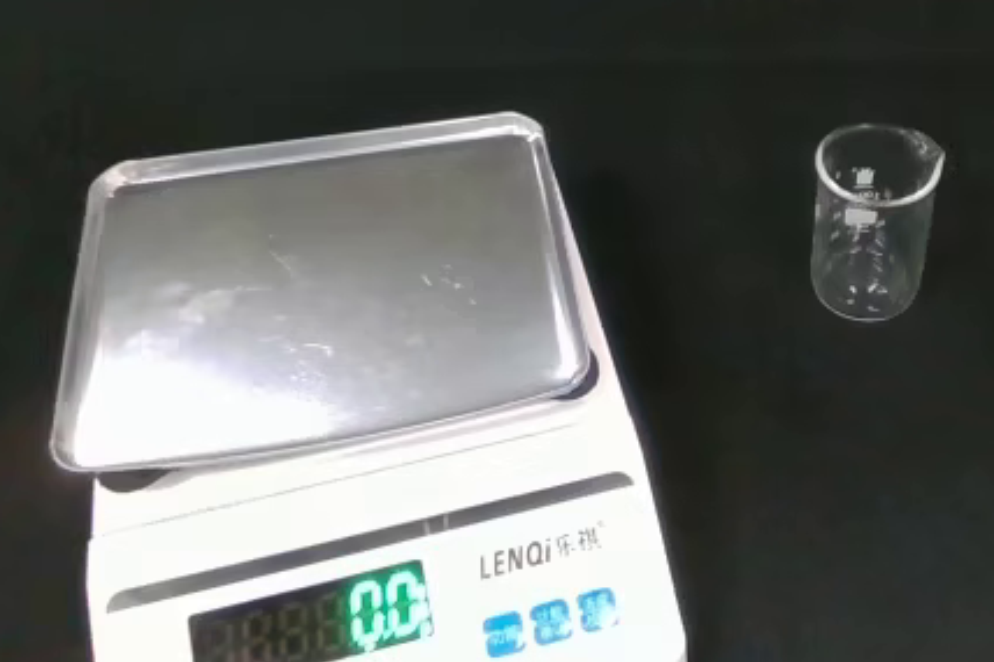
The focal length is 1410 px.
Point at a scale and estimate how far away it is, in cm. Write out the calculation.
Location: (344, 419)
Edges: (68, 468), (623, 398)
Apparent size = sqrt((623 - 68)^2 + (468 - 398)^2) = 559 px
Actual size: about 19.0 cm
Depth = focal length * actual size / apparent size = 1410 * 19.0 / 559 = 47.9 cm
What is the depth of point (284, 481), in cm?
49.6
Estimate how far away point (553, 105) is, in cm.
74.5
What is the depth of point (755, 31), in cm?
79.6
